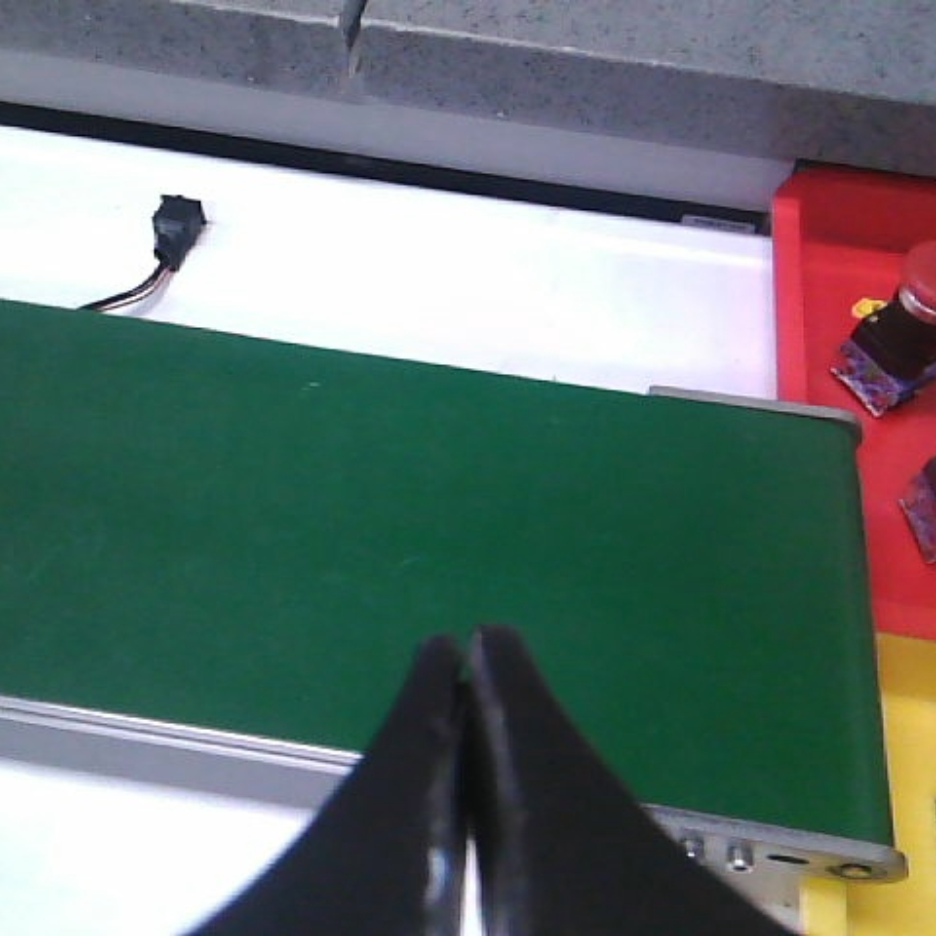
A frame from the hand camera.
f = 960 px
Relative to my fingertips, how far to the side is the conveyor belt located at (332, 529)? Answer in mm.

Left 47 mm

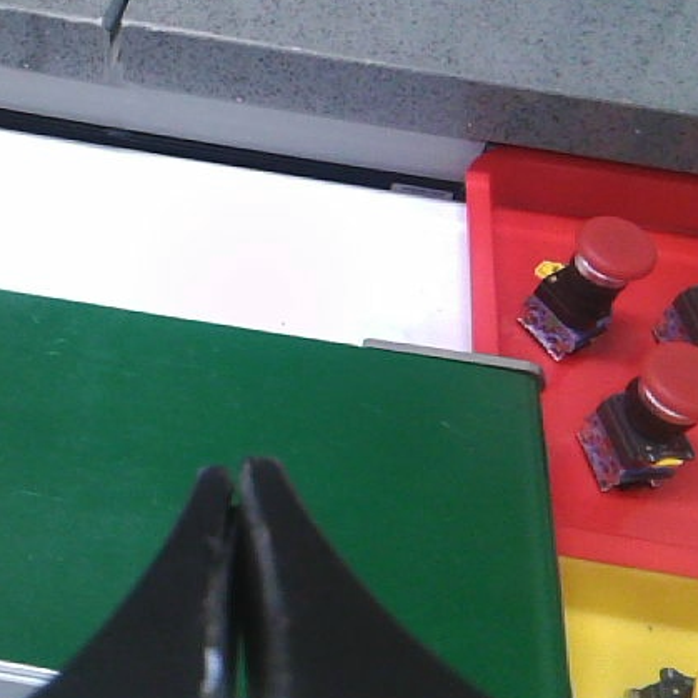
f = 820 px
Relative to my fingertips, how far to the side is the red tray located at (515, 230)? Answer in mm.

Right 166 mm

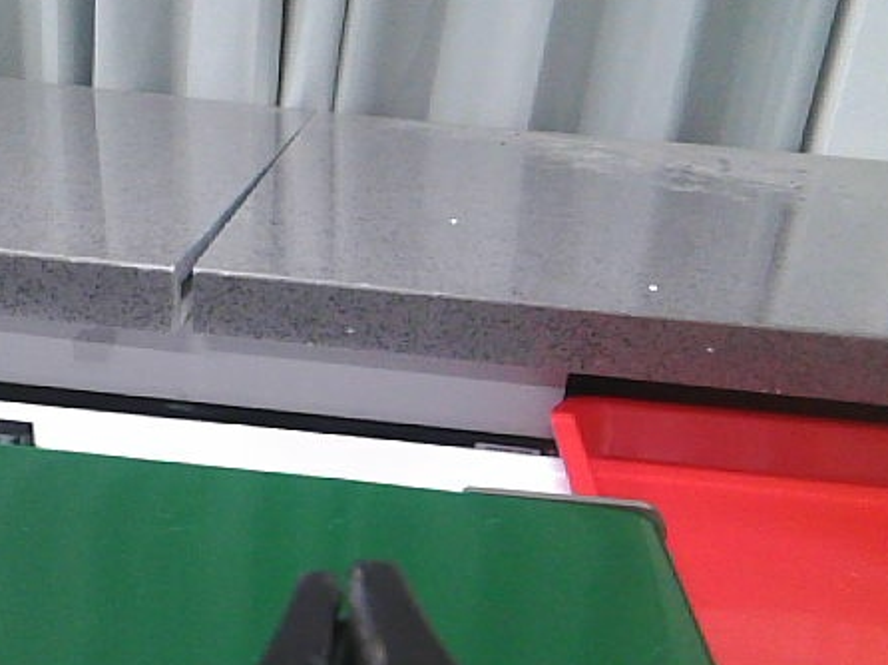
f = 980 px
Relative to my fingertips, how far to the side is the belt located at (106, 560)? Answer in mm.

Left 82 mm

